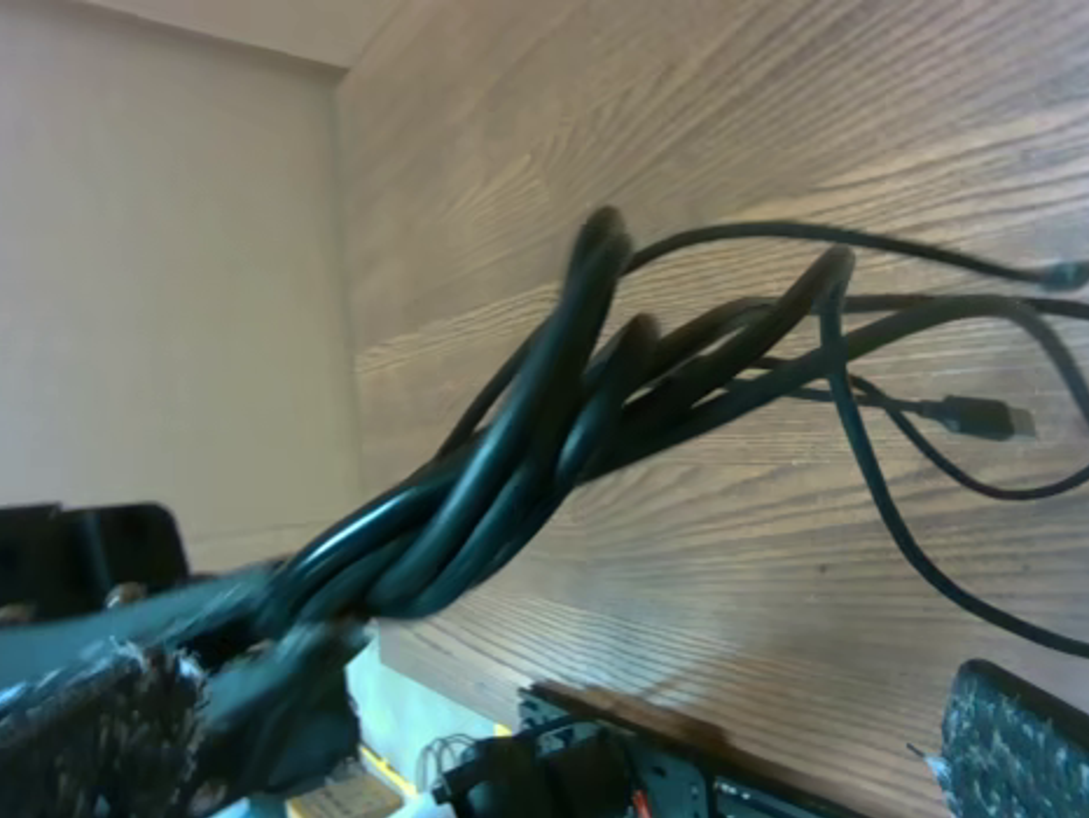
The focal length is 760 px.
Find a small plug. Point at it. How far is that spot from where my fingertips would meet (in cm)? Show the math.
Where the fingertips would meet: pixel (578, 695), depth ≈ 9.5 cm
Small plug: pixel (973, 417), depth ≈ 37.6 cm
Forward = object depth − fingertip depth = 37.6 − 9.5 = 28.1 cm
Right of the fingertips ≈ 19.6 cm
Down from the fingertips ≈ -3.4 cm
Distance = √(forward² + right² + down²) = √(28.1² + 19.6² + (-3.4)²) = 34.4 cm
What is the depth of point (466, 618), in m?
0.824
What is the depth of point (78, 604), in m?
0.160
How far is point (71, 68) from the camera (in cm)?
88.5
